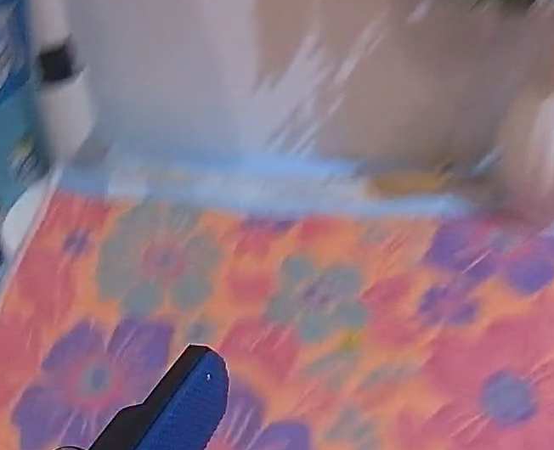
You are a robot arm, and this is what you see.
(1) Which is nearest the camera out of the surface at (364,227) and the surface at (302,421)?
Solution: the surface at (302,421)
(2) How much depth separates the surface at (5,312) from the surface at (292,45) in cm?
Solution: 9.5 centimeters
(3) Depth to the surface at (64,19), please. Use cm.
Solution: 38.1 centimeters
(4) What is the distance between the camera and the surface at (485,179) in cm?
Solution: 41.8 centimeters
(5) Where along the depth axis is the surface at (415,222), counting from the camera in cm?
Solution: 37.4 centimeters
